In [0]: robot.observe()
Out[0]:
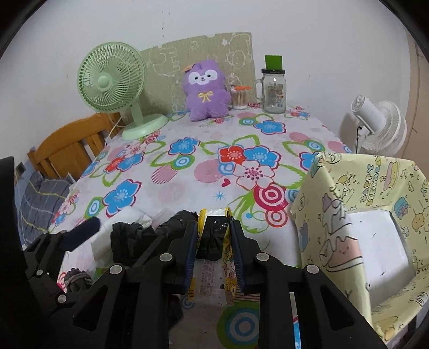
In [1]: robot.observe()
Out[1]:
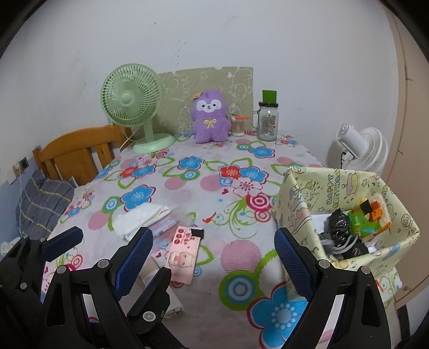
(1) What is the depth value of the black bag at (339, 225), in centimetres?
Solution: 18.8 cm.
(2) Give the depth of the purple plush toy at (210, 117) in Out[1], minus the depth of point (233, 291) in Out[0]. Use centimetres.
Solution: 44.8 cm.
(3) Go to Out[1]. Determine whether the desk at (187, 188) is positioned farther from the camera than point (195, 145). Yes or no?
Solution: No.
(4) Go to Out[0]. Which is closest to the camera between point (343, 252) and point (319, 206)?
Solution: Point (343, 252).
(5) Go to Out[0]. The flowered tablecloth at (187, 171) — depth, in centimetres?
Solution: 29.3 cm.
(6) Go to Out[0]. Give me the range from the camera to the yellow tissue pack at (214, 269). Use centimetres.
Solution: 9.4 cm.
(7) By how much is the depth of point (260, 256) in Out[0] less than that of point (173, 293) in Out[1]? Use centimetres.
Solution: 8.2 cm.
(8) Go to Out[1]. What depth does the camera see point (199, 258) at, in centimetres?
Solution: 21.6 cm.
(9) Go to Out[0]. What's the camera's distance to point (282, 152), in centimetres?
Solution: 29.7 cm.
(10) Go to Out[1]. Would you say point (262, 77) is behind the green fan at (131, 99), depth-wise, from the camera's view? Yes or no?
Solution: Yes.
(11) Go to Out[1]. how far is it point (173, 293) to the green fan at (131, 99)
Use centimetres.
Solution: 49.2 cm.
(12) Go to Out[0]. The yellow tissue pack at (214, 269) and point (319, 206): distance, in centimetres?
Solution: 9.0 cm.
